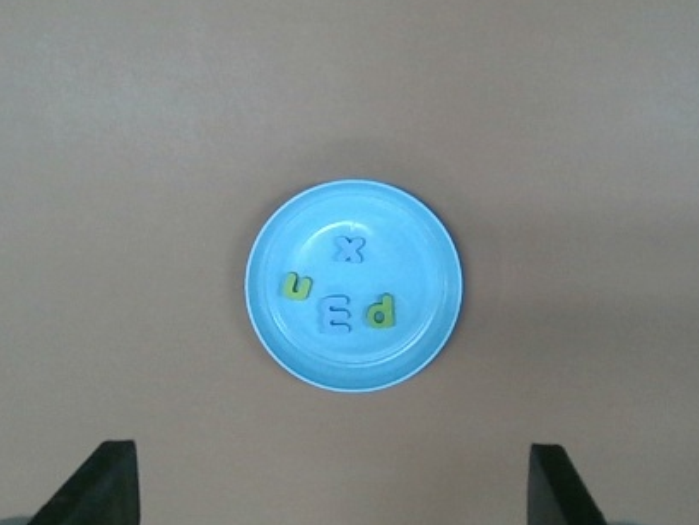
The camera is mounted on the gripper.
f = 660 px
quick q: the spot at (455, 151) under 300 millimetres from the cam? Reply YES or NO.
NO
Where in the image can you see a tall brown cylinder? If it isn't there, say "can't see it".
can't see it
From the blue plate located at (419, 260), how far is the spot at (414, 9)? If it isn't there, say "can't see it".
About 232 millimetres
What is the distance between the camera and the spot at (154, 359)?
About 653 millimetres
